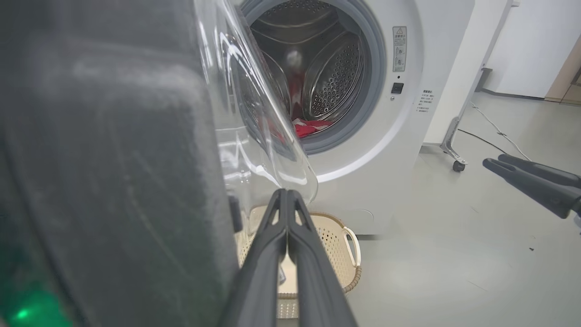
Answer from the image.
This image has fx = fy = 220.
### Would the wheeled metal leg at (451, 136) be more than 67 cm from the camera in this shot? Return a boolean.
true

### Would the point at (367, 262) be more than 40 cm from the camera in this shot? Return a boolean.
true

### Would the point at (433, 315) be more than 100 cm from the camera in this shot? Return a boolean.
false

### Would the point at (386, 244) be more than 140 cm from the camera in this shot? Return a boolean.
false

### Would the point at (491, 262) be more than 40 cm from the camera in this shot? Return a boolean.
true

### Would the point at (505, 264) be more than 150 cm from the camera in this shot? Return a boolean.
false

